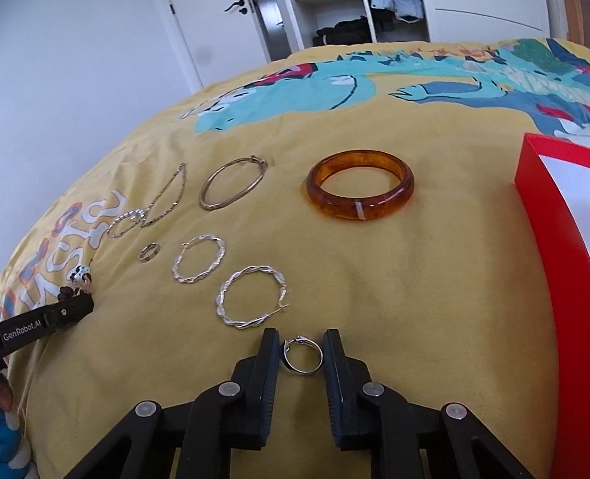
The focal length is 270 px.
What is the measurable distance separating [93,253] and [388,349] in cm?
27.7

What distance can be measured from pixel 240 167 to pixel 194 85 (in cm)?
230.8

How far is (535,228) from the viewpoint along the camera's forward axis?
0.350 ft

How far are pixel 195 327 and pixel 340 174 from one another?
0.476ft

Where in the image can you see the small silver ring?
(304, 355)

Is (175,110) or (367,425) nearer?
(367,425)

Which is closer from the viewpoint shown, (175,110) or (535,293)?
(535,293)

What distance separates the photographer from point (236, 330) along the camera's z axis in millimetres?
124

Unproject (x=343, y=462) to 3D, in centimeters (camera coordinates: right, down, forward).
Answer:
(1.6, 7.6, 7.0)

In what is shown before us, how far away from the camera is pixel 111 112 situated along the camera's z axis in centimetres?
135.5

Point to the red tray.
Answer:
(561, 284)

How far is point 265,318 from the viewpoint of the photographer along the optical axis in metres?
0.12

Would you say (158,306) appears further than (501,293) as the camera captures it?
Yes

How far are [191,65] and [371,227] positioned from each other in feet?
7.97

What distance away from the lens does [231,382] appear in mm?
76

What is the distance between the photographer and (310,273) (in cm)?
13.8

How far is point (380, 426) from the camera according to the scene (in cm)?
5.7

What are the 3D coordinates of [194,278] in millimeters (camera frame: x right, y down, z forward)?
(-61, 23, 159)

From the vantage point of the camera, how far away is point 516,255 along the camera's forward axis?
0.11m
